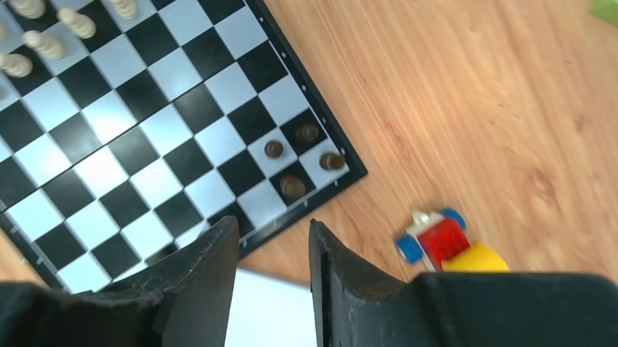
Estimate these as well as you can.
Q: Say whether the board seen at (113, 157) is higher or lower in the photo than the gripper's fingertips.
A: higher
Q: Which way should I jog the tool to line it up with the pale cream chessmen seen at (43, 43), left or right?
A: left
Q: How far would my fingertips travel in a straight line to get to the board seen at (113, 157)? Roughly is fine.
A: 7 inches
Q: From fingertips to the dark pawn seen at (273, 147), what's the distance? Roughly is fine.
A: 5 inches
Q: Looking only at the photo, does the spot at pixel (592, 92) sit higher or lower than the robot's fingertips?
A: higher
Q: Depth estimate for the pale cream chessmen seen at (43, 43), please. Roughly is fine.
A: 10 inches
